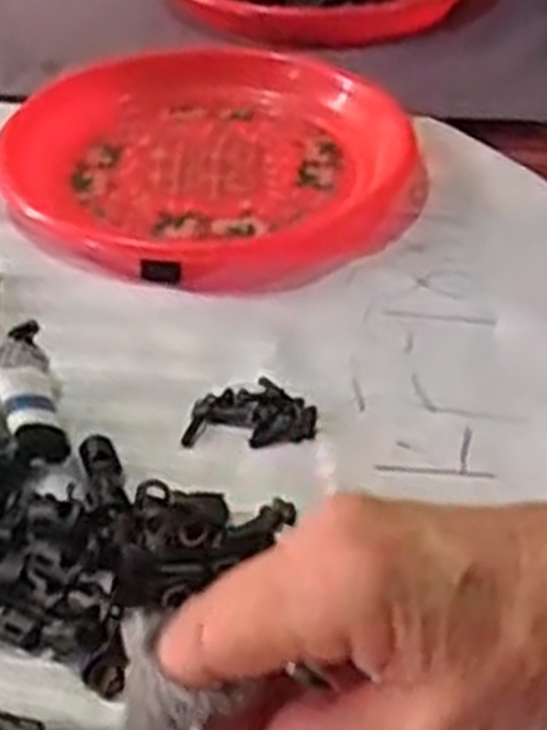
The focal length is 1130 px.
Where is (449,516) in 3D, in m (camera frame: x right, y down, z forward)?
(0.044, 0.038, 0.286)

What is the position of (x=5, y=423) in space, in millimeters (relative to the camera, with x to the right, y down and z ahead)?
(-105, 23, 444)

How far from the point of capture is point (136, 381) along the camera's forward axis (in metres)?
0.492

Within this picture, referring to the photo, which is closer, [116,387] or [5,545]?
[5,545]

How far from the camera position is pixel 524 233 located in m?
0.552

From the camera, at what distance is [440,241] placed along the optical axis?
1.840ft

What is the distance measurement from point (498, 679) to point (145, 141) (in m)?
0.449

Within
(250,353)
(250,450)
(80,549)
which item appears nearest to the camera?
(80,549)

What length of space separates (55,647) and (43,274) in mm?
228

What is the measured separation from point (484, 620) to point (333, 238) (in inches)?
12.93

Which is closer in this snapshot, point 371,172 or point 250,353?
point 250,353

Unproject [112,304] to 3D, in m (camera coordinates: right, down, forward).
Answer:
(-0.076, -0.029, 0.533)

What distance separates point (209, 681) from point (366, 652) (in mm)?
39

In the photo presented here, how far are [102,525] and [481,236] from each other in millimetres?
252

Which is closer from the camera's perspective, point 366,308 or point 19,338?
point 19,338

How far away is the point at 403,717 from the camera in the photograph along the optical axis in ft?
0.890

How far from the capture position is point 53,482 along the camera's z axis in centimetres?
43.2

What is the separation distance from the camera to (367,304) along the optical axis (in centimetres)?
52.7

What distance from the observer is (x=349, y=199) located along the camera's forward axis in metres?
0.586

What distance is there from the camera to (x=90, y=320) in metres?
0.524

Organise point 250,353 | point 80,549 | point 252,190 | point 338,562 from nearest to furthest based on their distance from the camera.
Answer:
point 338,562 → point 80,549 → point 250,353 → point 252,190

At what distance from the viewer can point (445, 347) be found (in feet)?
1.652

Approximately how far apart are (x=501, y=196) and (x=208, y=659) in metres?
0.369
